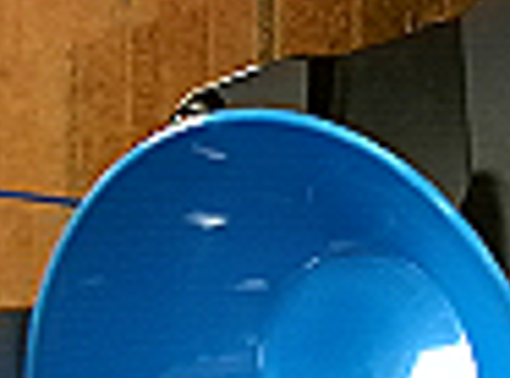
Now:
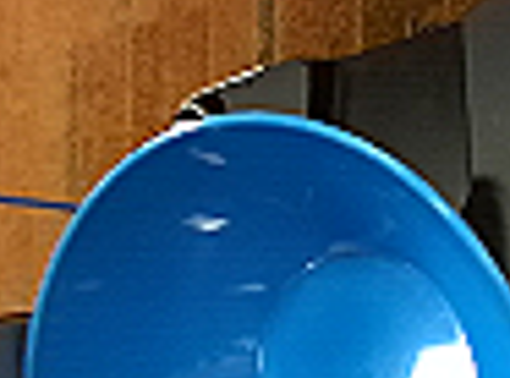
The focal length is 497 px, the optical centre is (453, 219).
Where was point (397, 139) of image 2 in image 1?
[395, 134]
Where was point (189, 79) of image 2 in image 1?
[188, 79]
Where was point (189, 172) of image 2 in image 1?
[189, 168]
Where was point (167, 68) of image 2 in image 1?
[166, 68]
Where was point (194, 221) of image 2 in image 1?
[195, 217]
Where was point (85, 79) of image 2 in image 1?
[84, 79]
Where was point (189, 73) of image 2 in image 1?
[189, 73]
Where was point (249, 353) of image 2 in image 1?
[249, 348]
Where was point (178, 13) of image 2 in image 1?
[177, 13]
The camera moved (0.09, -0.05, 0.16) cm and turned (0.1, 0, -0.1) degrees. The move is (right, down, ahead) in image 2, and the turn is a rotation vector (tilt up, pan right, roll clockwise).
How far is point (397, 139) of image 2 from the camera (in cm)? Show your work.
In image 1: (395, 134)
Lens distortion: small
Without the rotation = (395, 134) rotated by (-0.1, 0, 0.1) degrees = (395, 135)
Parallax in y = 135 − 139 = -4 px, too small to triangulate
Depth by eye ≈ 55.0 cm
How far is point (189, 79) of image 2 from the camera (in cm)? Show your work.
In image 1: (188, 79)
Lens distortion: small
Without the rotation = (188, 79) rotated by (-0.1, 0, 0.1) degrees = (188, 79)
Parallax in x = 188 − 189 = -1 px, too small to triangulate
Depth by eye ≈ 105.7 cm
